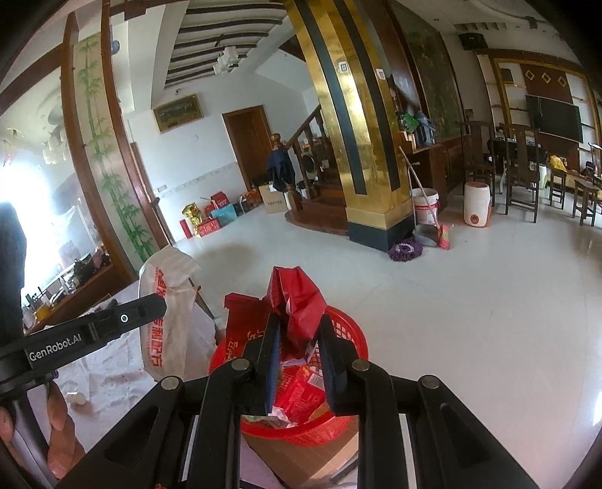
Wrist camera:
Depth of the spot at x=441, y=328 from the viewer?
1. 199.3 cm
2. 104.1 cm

2. 104.1 cm

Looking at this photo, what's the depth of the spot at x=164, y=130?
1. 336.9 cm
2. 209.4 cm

1. 336.9 cm

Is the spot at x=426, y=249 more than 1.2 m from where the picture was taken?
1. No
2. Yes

2. Yes

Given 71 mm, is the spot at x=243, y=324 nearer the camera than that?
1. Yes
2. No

2. No

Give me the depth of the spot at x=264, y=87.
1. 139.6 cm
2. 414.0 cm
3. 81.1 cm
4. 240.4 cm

2. 414.0 cm

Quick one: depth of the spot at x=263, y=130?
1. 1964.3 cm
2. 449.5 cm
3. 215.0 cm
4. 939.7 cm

2. 449.5 cm

